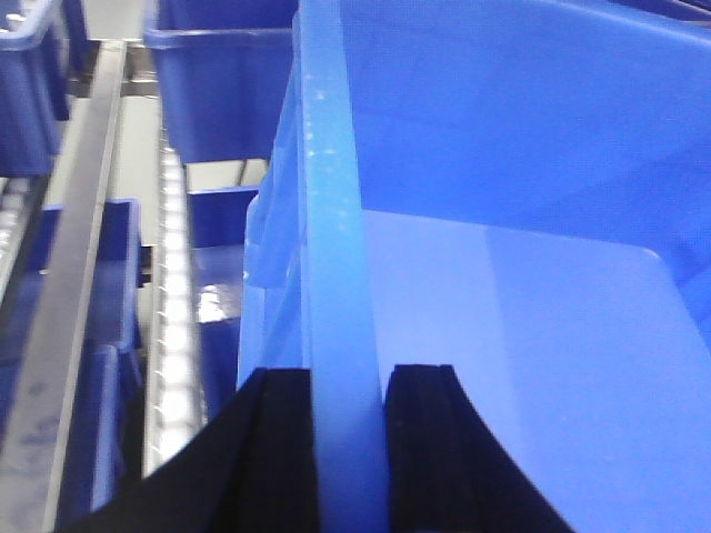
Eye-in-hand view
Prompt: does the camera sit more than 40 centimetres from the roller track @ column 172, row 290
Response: yes

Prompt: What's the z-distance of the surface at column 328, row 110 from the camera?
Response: roughly 15.4 centimetres

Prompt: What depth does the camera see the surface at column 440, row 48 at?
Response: roughly 26.1 centimetres

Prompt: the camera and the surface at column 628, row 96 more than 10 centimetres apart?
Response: yes

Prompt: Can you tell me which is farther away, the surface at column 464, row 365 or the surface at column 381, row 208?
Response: the surface at column 381, row 208

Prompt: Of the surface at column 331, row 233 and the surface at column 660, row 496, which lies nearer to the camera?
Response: the surface at column 331, row 233

